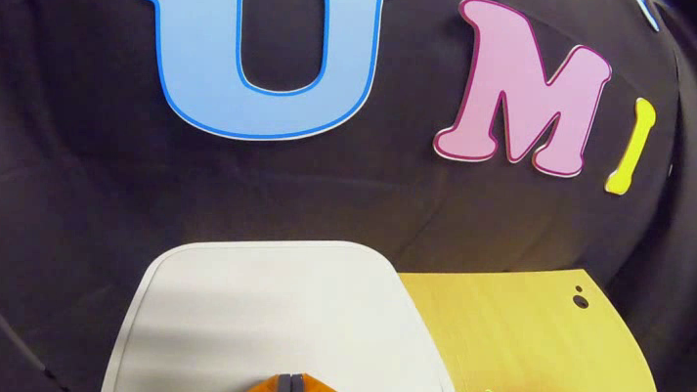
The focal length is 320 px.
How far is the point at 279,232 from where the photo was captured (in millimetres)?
554

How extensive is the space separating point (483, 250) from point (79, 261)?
901mm

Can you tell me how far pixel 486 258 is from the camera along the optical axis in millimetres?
676

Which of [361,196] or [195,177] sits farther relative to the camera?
[361,196]

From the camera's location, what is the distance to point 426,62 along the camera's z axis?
1.310ft

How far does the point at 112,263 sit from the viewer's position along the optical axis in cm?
52.9

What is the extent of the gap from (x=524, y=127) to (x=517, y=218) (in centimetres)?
23.6

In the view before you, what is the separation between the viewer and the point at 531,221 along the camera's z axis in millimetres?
610

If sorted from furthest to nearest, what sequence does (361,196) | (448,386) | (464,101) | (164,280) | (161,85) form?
(361,196), (464,101), (161,85), (164,280), (448,386)

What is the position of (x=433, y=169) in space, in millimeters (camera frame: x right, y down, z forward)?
(142, -51, 507)

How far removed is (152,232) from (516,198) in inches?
28.16

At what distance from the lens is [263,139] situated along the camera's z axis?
42.9cm

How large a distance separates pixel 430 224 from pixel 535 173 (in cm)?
24.2

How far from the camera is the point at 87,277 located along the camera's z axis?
498 mm

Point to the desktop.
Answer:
(545, 358)

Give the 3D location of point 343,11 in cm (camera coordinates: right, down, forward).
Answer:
(0.7, -27.1, 34.2)

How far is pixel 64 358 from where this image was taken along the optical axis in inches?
17.21
